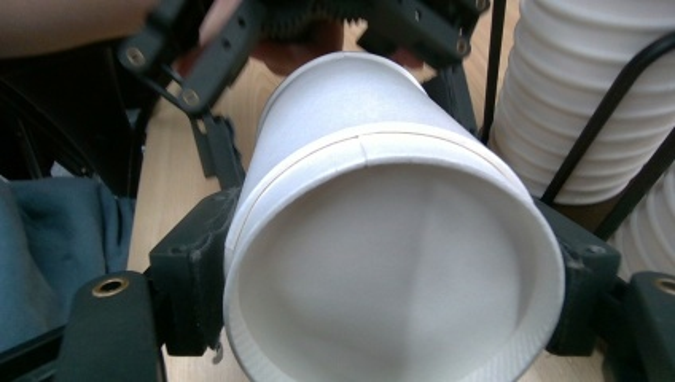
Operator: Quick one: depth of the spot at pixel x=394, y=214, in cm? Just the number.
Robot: 6.4
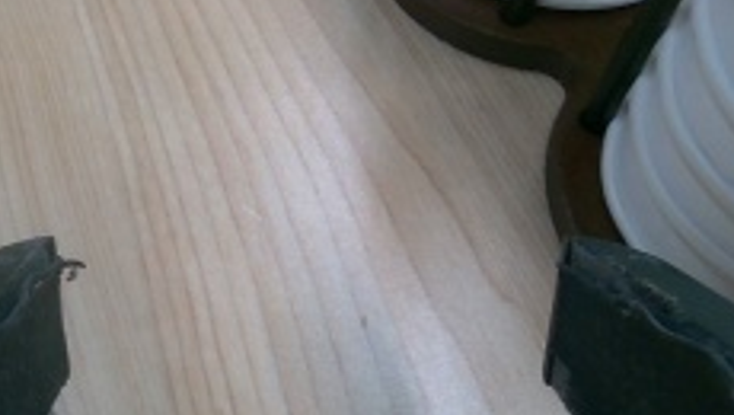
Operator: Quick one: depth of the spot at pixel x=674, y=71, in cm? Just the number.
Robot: 14.4
